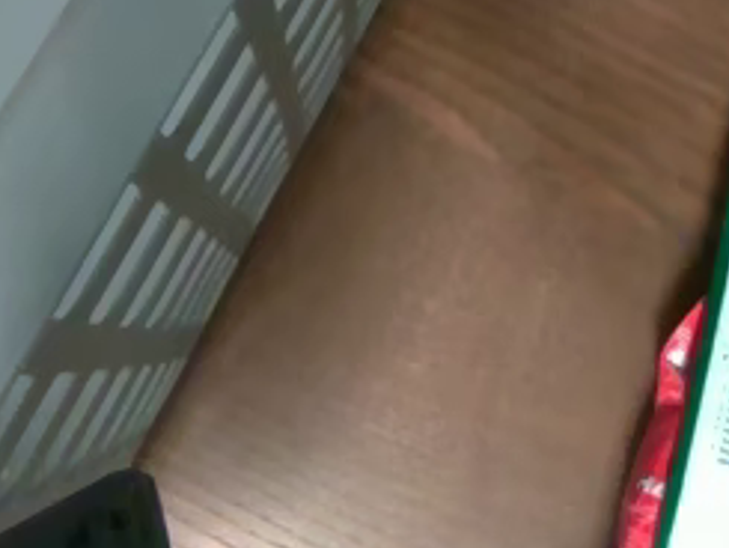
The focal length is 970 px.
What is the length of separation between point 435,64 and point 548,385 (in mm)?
138

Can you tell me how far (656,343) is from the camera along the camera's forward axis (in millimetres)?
377

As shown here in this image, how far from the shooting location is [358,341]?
38.6 centimetres

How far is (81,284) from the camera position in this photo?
199 mm

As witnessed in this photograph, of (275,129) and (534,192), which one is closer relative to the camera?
(275,129)

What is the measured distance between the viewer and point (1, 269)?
0.629 feet

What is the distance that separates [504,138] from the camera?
39.0 cm

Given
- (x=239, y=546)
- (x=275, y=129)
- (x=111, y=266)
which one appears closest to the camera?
(x=111, y=266)

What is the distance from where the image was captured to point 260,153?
29.3 cm

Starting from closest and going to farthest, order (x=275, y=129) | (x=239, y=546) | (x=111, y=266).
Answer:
(x=111, y=266)
(x=275, y=129)
(x=239, y=546)

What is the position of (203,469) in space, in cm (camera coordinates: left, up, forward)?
(5.6, -7.1, 38.5)

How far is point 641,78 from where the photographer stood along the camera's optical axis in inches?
15.32

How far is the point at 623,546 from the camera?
1.103 feet

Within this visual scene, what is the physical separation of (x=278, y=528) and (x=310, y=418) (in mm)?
41

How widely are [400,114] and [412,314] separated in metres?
0.080

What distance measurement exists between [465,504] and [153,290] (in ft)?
0.561

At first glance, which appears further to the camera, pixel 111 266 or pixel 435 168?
pixel 435 168

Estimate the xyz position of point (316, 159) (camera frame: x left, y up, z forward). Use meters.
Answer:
(0.017, 0.046, 0.395)

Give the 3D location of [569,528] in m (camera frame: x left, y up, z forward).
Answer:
(-0.079, -0.098, 0.373)

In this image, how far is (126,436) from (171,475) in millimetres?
72

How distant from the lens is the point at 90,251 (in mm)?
193

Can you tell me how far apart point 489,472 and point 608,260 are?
95 mm

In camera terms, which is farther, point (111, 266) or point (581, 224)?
point (581, 224)
